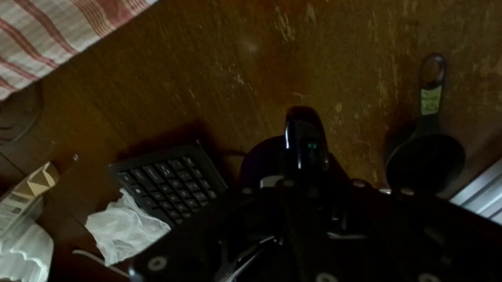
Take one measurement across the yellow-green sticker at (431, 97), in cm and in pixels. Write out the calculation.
Actual size ~ 2.3 cm
Edge pixels: (431, 89), (431, 113)
Apparent size = 113 - 89 = 24 px
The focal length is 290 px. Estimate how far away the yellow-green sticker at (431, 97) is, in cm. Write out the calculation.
Distance = focal length * actual size / apparent size = 290 * 2.3 / 24 = 27.8 cm
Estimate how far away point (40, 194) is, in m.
0.41
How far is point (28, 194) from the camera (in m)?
0.38
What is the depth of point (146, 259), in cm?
8.2
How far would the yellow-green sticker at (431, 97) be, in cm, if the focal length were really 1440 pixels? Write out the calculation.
Distance = focal length * actual size / apparent size = 1440 * 2.3 / 24 = 138.0 cm
